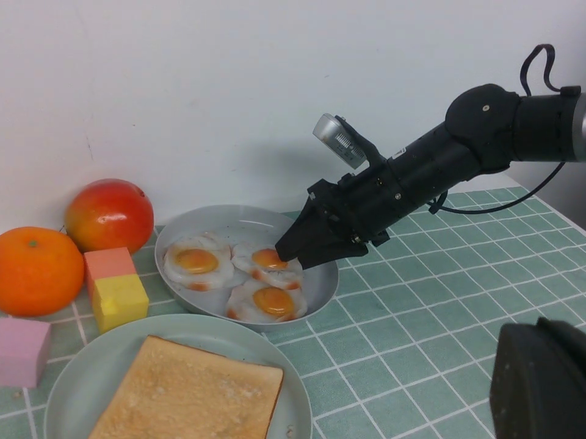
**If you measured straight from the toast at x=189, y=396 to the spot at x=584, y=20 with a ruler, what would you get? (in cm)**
78.7 centimetres

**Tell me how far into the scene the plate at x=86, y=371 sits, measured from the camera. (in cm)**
42.8 centimetres

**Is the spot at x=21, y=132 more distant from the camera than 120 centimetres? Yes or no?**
no

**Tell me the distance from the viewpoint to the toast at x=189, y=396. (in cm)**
41.7 centimetres

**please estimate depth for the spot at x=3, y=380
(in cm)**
41.0 centimetres

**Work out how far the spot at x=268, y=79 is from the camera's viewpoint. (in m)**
0.593 metres

